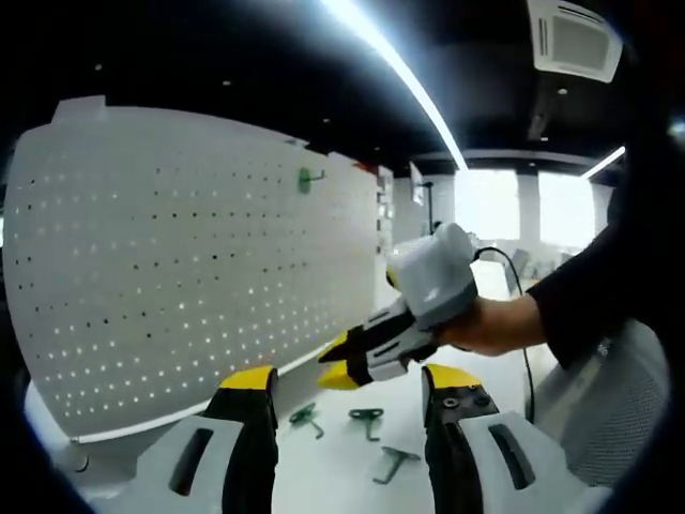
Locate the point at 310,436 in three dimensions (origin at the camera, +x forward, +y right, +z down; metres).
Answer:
(0.210, -0.043, 0.206)

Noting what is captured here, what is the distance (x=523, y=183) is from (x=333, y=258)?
5.476m

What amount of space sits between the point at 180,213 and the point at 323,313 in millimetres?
303

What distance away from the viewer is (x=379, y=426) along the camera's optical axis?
0.227 metres

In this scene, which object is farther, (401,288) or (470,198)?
(470,198)

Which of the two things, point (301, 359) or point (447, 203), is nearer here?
point (301, 359)

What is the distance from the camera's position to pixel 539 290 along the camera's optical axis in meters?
0.164

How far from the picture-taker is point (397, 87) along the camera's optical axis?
2.251 metres

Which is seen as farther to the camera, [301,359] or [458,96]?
[458,96]

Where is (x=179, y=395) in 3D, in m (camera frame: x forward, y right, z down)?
(0.195, -0.216, 0.171)

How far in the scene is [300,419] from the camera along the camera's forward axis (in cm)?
23.3

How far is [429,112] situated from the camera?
237.8cm

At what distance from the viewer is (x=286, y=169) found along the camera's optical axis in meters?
0.320

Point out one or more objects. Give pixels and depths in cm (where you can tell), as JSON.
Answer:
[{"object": "white table", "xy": [343, 460]}, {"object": "white perforated pegboard panel", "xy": [182, 269], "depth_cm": 21.0}]

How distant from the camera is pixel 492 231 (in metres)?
4.178

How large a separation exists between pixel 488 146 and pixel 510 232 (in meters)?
1.900

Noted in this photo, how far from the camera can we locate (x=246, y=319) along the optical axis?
0.944 ft

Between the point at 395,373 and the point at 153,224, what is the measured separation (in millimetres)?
290
